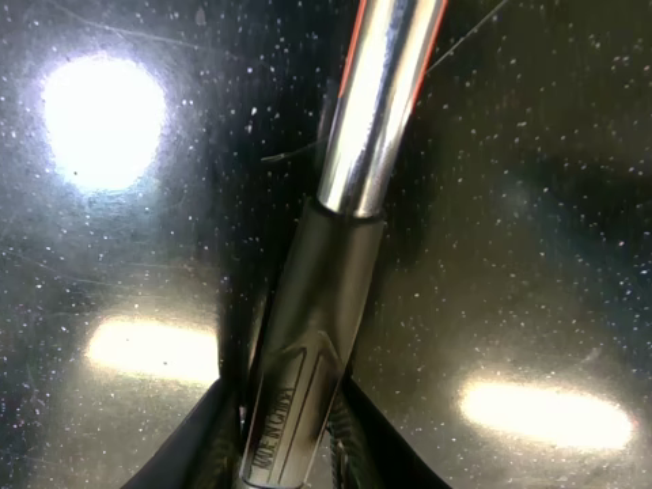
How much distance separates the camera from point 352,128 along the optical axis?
0.208 ft

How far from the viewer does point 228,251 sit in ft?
0.265

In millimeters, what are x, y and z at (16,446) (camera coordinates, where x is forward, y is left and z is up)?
(103, 77, -50)

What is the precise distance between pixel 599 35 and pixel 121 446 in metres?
0.125

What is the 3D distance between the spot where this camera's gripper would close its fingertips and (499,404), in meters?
0.048

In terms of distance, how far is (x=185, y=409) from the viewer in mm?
99

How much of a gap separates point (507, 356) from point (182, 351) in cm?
6.8

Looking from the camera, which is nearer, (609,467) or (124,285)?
(124,285)

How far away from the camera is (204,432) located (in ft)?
0.238

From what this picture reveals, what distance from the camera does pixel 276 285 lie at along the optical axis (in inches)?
3.33

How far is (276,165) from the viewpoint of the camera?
7.4 cm

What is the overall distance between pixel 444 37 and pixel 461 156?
0.019m

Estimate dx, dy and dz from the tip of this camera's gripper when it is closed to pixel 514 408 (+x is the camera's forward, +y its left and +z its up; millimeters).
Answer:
(5, -51, -5)

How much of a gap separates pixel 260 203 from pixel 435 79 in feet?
0.111

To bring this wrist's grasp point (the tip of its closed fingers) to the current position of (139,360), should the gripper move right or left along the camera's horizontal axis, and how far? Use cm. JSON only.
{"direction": "left", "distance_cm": 3.1}

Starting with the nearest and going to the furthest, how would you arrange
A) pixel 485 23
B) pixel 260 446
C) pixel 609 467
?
pixel 485 23, pixel 260 446, pixel 609 467

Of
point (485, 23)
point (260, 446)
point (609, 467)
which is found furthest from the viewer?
point (609, 467)

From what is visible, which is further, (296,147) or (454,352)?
(454,352)

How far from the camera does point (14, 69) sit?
64 mm

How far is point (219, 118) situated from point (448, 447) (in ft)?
0.302

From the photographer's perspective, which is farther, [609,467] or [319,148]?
[609,467]

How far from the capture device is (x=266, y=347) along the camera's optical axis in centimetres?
8.1

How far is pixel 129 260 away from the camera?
80mm

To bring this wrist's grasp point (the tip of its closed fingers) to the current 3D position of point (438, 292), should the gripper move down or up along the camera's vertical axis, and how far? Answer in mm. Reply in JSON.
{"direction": "up", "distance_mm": 22}

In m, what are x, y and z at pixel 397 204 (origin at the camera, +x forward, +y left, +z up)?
(0.078, -0.012, 0.007)

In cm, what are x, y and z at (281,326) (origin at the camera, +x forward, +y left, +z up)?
(7.7, 0.8, -1.4)

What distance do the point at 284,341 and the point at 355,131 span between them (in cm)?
3.8
